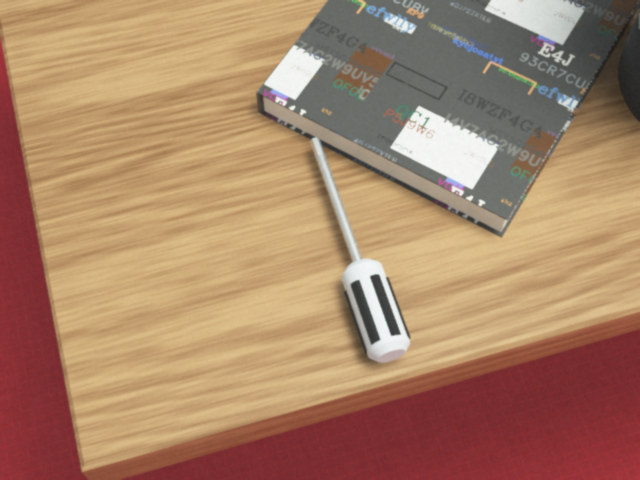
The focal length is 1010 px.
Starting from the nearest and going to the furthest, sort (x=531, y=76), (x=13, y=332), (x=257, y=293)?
(x=257, y=293)
(x=531, y=76)
(x=13, y=332)

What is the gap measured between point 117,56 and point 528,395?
0.759 meters

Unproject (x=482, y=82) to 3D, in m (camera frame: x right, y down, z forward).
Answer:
(0.078, -0.075, 0.481)

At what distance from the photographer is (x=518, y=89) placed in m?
0.479

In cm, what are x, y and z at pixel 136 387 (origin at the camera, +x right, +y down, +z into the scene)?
(-7.9, 6.3, 43.2)

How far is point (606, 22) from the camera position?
496mm

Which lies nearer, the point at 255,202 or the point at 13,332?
the point at 255,202

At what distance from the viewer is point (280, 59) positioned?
1.675 feet

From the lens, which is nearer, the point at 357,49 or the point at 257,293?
the point at 257,293

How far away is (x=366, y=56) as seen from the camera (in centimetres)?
48.8

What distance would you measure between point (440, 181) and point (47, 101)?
0.200m

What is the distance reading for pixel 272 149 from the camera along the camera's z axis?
0.486 m

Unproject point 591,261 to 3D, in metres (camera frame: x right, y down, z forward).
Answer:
(0.123, 0.010, 0.457)

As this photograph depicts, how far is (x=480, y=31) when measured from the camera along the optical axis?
495 millimetres

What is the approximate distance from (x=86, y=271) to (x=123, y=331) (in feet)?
0.116

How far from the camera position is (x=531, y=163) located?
46.0 cm

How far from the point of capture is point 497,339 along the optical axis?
1.444 ft

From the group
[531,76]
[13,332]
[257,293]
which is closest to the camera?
[257,293]

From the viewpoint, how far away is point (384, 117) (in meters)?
0.472

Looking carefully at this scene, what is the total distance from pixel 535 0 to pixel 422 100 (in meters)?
0.084

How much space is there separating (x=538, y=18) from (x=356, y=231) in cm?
14.3
